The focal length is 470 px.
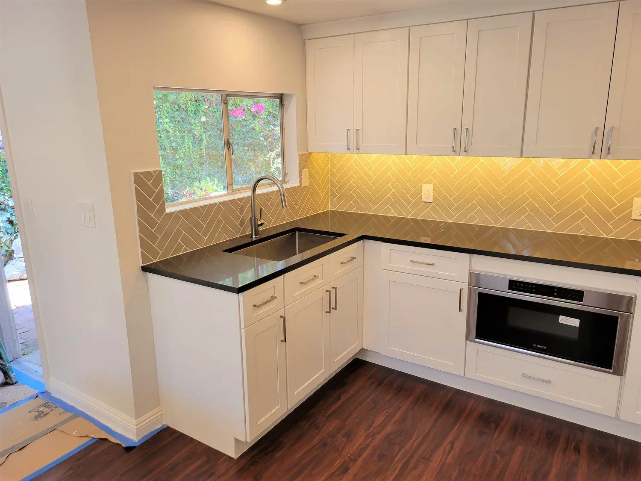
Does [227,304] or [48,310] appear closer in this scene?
[227,304]

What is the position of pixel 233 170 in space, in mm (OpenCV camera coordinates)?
(-536, -434, 2898)

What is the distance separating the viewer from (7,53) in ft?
7.65

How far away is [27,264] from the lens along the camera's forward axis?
8.86 feet

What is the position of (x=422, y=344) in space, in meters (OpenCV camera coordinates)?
(0.62, 0.64, 2.85)

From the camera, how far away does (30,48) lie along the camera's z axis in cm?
223

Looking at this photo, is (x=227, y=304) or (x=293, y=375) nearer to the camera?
(x=227, y=304)

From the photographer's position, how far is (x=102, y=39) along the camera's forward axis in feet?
6.58

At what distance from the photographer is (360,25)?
2924 mm

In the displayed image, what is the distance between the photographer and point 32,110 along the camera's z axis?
236 centimetres

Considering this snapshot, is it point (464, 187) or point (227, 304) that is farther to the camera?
point (464, 187)

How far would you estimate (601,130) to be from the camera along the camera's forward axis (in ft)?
7.84

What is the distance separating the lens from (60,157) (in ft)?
7.57

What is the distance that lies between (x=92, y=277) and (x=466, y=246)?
6.48ft

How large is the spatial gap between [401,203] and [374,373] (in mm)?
1195

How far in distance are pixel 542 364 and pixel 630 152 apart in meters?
1.17

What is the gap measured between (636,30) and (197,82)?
7.10 ft

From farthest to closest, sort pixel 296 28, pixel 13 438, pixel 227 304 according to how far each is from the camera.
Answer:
pixel 296 28
pixel 13 438
pixel 227 304

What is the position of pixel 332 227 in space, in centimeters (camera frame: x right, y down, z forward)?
(8, -8, 308)

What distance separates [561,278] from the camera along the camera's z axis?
7.70 ft

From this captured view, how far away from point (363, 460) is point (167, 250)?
56.6 inches

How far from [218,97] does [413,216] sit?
61.0 inches

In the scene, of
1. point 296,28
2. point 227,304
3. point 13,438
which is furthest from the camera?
point 296,28
